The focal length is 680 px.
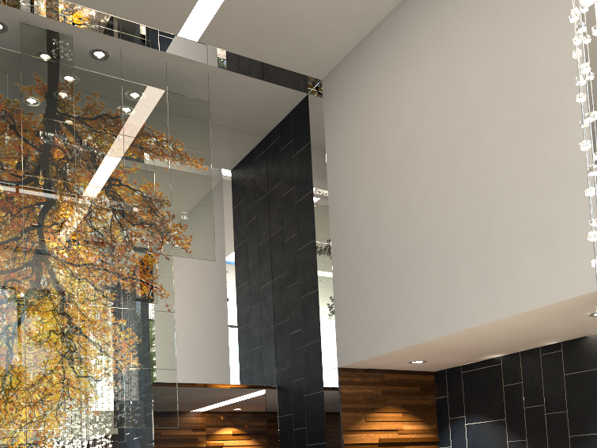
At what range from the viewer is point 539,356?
6296 millimetres

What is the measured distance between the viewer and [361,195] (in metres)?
7.04

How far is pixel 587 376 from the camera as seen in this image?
579 centimetres

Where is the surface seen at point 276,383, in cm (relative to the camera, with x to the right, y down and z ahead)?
(-28, 187, 806)

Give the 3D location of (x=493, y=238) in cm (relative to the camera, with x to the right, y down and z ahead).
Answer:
(150, 11, 534)

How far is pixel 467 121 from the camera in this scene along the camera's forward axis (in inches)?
230

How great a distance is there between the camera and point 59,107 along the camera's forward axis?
692 centimetres

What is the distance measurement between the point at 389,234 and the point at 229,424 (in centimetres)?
548

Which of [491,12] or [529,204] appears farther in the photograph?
[491,12]

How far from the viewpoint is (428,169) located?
618cm

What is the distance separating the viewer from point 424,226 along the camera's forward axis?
6.10 metres

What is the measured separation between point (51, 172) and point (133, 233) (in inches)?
33.9

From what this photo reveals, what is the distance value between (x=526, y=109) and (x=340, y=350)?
9.57 feet

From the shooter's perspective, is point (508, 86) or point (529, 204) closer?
point (529, 204)

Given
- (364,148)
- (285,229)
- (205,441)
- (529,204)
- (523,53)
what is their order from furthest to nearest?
(205,441)
(285,229)
(364,148)
(523,53)
(529,204)

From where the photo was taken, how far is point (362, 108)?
7.27m

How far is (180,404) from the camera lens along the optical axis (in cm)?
940

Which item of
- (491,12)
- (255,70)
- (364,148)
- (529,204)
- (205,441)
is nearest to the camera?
(529,204)

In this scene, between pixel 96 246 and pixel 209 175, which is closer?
pixel 96 246

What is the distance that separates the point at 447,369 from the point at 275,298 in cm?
229

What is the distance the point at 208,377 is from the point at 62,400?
2.03 metres

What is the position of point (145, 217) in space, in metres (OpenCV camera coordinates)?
(-1.48, -0.04, 6.96)

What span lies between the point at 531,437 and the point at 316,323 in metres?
2.58
